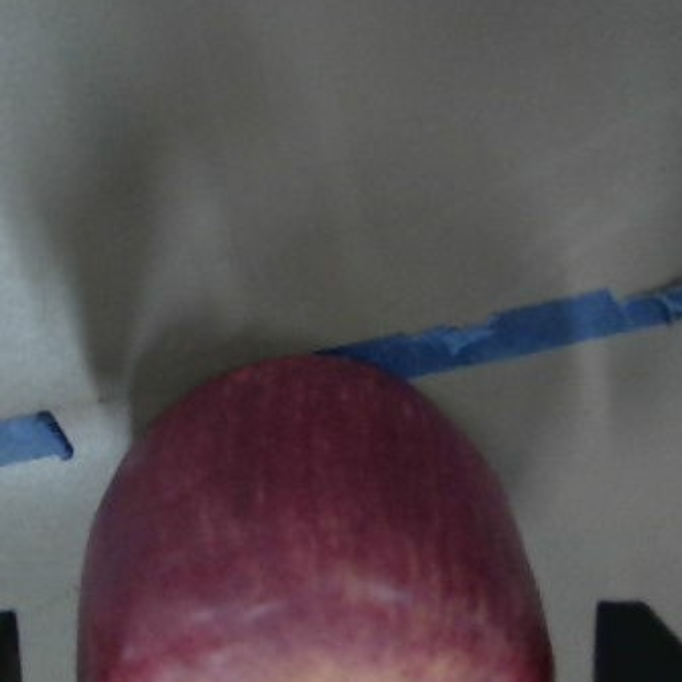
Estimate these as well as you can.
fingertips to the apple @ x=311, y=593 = 4.8 cm
